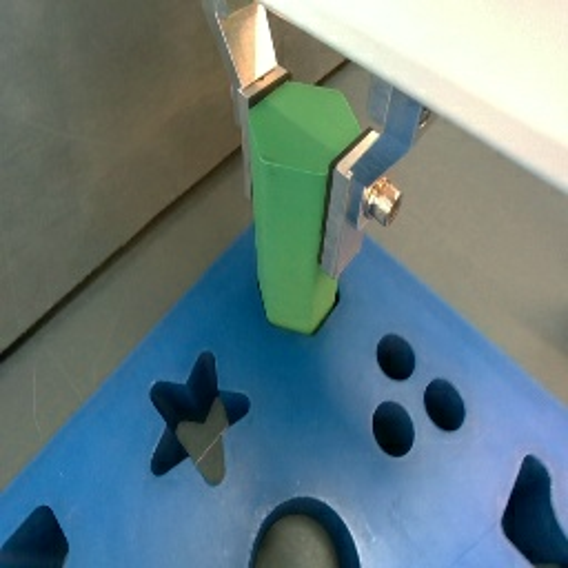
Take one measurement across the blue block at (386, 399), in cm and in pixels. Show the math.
Physical size ≈ 21.6 cm
Edge pixels: (92, 399), (553, 399)
Apparent size = 553 - 92 = 461 px
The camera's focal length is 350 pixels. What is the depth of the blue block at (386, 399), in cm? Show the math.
Depth = focal length * physical size / apparent size = 350 * 21.6 / 461 = 16.4 cm
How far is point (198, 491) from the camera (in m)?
0.14
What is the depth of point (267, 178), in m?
0.12
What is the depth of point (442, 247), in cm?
26.3
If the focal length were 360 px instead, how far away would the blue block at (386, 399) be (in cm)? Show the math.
Depth = focal length * physical size / apparent size = 360 * 21.6 / 461 = 16.9 cm
